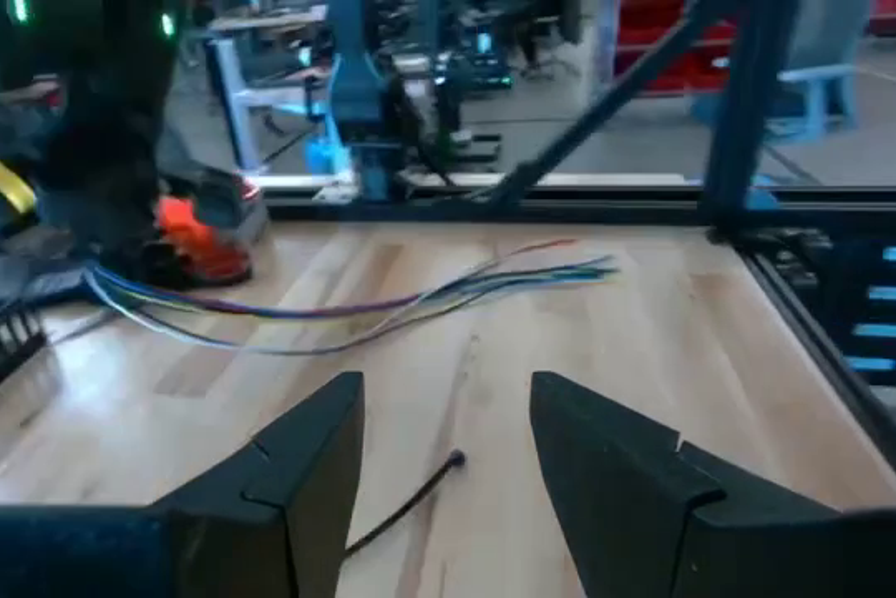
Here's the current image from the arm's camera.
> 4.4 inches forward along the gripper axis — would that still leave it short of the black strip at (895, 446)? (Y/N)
Y
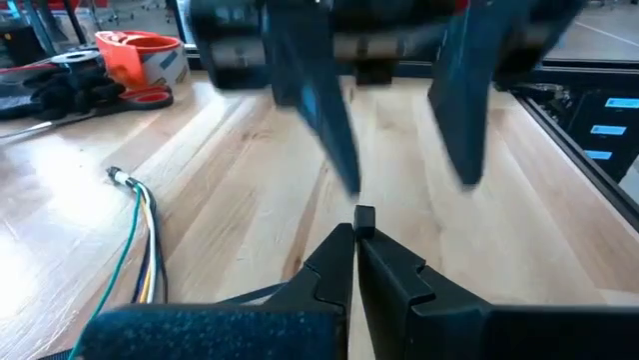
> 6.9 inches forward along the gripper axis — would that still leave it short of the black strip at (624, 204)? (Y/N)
N
